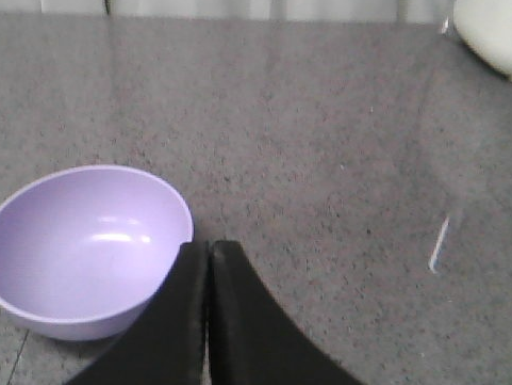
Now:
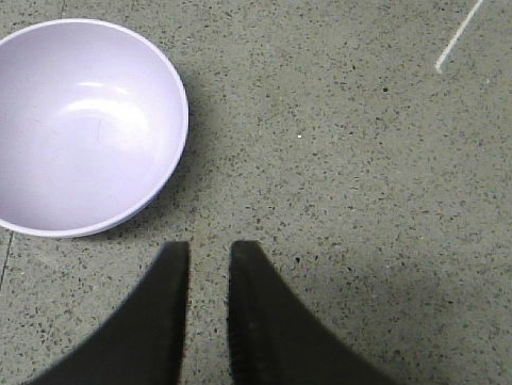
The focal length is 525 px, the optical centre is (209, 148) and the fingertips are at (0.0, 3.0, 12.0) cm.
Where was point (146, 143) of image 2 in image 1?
[155, 264]
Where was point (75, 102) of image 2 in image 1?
[95, 234]
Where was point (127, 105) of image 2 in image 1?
[141, 234]
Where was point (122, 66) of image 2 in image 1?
[139, 202]
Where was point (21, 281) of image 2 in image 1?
out of view
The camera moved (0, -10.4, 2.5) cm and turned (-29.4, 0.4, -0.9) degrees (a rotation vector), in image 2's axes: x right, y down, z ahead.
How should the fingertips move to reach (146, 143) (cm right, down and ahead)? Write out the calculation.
In image 1: (155, 264)
Lens distortion: small
Corrected for the turn = (155, 264) rotated by (29.4, -0.4, 0.9) degrees = (150, -13)
Parallax in y = -13 - 143 = -156 px
Pixels from centre = -13 - 148 = -161 px
Depth = (focal length * move down - pixels from centre * move ahead) / parallax = (525 * (-10.4) - (-161) * 2.5) / (-156) = (-5460 - (-402.5)) / (-156) = -5057.5 / (-156) = 32.4 cm
Right of the camera = (x - centre x) * depth / focal length = (146 - 209) * 32.4 / 525 = -3.9 cm
Down from the camera = (y - centre y) * depth / focal length = (143 - 148) * 32.4 / 525 = -0.3 cm
From the fingertips = (right, down, depth) - fingertips = (-3.9, -0.3, 32.4) - (0.0, 3.0, 12.0) = (-3.9, -3.3, 20.4) cm
Is that point where the fingertips would close? no
